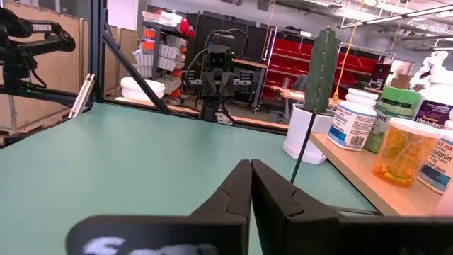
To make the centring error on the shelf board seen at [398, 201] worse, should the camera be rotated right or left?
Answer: left
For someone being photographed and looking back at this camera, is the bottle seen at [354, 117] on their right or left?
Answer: left
